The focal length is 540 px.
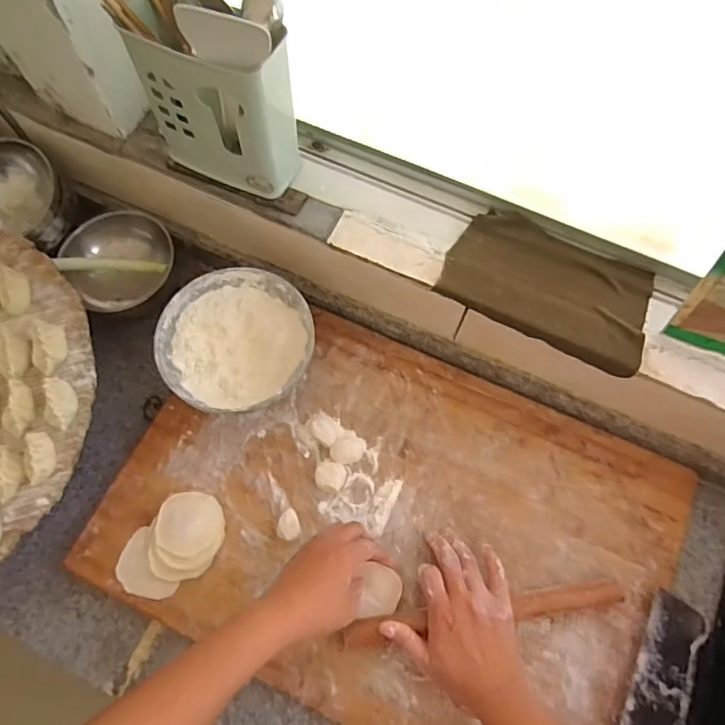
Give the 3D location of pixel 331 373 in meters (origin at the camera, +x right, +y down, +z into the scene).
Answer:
(-0.038, 0.013, 0.646)

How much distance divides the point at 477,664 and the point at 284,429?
306 millimetres

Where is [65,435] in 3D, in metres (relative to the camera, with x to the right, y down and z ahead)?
(-0.285, 0.070, 0.514)

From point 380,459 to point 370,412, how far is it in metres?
0.057

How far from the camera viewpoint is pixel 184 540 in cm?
56.0

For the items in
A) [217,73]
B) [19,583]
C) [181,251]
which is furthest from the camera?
[181,251]

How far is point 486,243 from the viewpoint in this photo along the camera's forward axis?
56.0 centimetres

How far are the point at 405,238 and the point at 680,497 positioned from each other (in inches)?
16.08

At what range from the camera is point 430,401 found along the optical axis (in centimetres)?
63.3

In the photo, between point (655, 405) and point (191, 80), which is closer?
point (191, 80)

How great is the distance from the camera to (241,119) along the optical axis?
48.8cm

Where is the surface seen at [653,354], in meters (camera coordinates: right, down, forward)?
(0.282, -0.008, 0.521)

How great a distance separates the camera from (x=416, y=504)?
59.0cm

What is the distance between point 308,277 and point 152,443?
0.269 meters

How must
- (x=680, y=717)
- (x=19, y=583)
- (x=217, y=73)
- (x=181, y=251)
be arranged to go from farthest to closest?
(x=181, y=251), (x=19, y=583), (x=680, y=717), (x=217, y=73)

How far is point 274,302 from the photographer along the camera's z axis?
0.631m

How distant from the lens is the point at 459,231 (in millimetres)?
565

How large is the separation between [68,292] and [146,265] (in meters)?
0.137

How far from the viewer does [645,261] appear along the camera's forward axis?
1.791 feet

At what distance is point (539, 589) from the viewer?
0.544 metres

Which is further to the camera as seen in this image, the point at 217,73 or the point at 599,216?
the point at 599,216

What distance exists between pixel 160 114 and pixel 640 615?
0.695 metres
